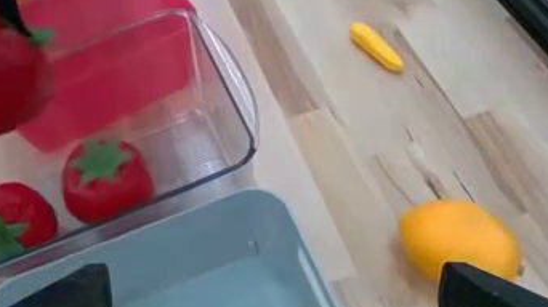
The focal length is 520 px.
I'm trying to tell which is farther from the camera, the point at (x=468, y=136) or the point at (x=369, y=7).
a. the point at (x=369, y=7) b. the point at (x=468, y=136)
a
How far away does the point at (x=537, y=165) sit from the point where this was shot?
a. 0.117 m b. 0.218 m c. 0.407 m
c
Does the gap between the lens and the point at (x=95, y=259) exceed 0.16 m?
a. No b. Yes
b
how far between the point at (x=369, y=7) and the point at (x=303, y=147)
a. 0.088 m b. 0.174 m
b
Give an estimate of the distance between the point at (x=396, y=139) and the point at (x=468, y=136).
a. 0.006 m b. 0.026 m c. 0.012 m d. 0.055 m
d
